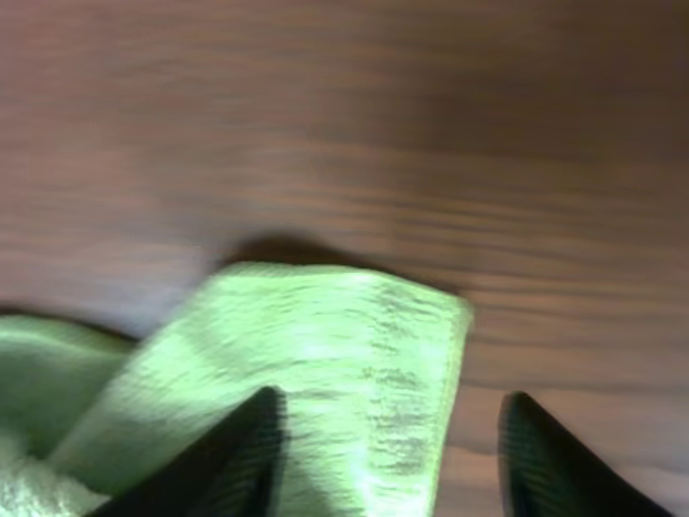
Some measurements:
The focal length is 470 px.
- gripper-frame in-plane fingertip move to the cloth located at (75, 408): 106 millimetres to the left and 39 millimetres down
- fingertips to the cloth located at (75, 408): 122 millimetres
